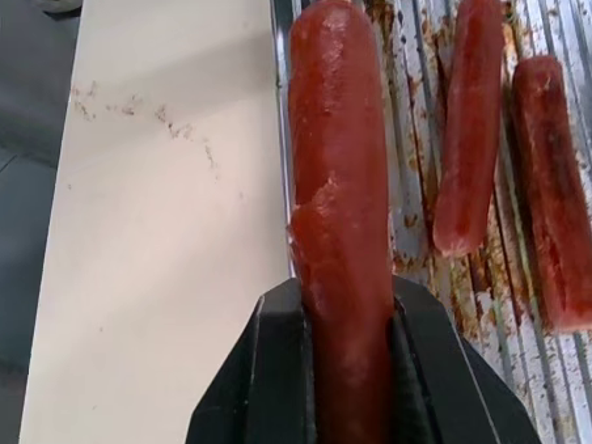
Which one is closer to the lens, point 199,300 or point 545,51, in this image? point 199,300
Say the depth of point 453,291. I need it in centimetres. 17.5 cm
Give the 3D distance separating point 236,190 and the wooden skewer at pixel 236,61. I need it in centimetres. no wooden skewer in view
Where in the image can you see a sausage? 338,263
